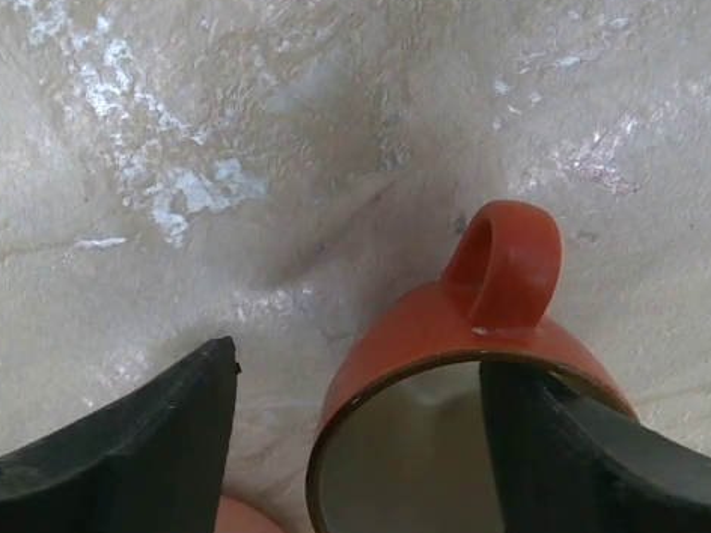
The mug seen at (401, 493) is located 25 mm from the end effector's fingertips.
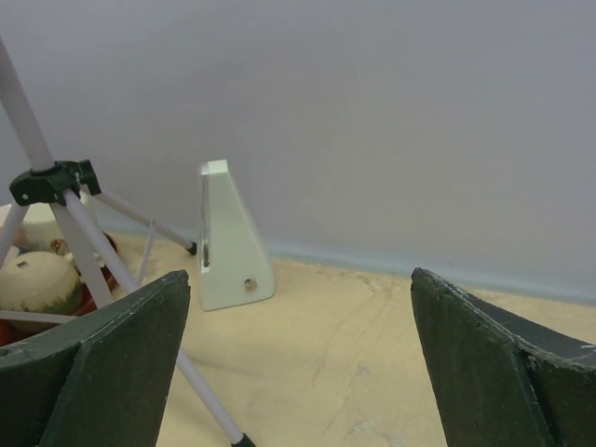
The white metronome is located 411 mm from the end effector's fingertips.
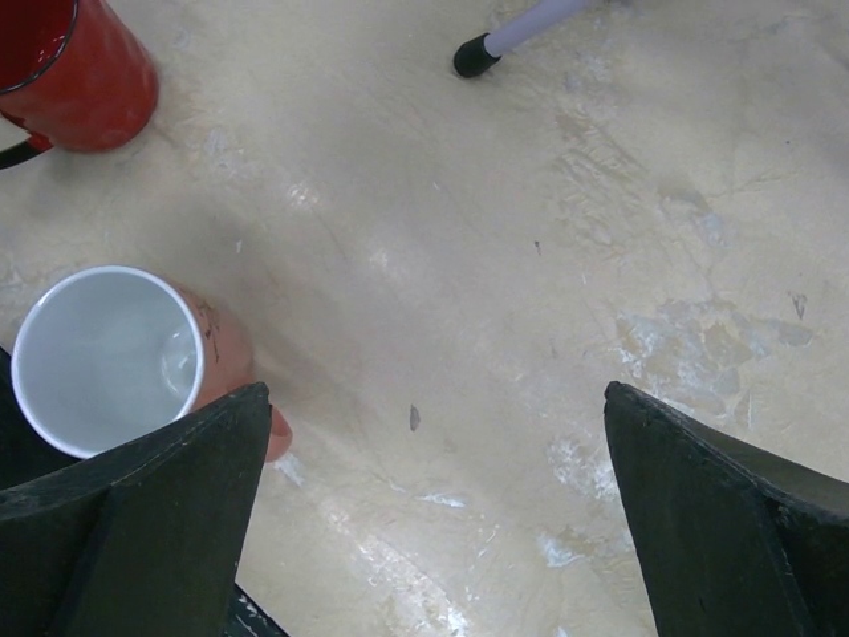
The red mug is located 333 mm from the end effector's fingertips.
